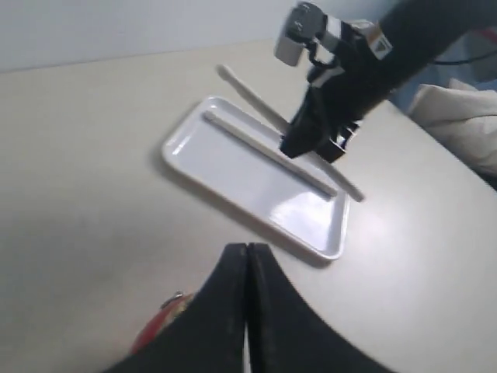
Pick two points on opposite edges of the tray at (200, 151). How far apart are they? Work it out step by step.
Physical size ≈ 26.9 cm
Edge pixels: (182, 123), (346, 224)
Apparent size = √((346 - 182)² + (224 - 123)²) = 193 px
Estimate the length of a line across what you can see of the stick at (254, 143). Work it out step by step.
Physical size ≈ 23.6 cm
Edge pixels: (204, 112), (336, 194)
Apparent size = √((336 - 204)² + (194 - 112)²) = 155 px
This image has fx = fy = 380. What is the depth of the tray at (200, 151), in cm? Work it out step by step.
Depth = focal length × physical size / apparent size = 380 × 26.9 / 193 = 53.0 cm
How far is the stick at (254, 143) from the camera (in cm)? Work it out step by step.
Depth = focal length × physical size / apparent size = 380 × 23.6 / 155 = 57.9 cm
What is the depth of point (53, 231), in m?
0.361
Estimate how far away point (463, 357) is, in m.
0.481
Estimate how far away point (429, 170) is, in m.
0.785
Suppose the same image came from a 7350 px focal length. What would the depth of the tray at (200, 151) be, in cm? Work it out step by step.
Depth = focal length × physical size / apparent size = 7350 × 26.9 / 193 = 1024.4 cm
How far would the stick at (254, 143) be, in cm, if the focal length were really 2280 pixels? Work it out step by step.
Depth = focal length × physical size / apparent size = 2280 × 23.6 / 155 = 347.1 cm
